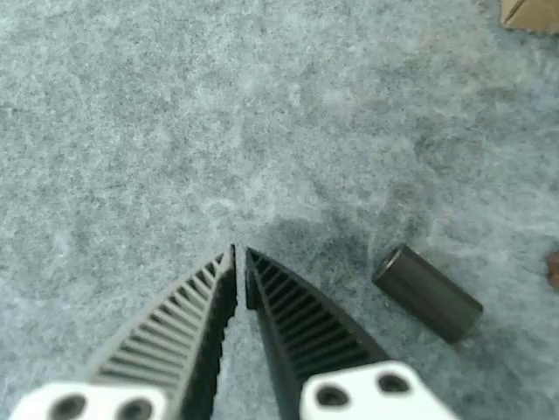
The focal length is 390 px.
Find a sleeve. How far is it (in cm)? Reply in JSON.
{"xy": [427, 293], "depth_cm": 12.6}
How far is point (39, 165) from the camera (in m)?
0.155
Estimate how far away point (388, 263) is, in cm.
13.0
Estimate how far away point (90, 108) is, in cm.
15.8
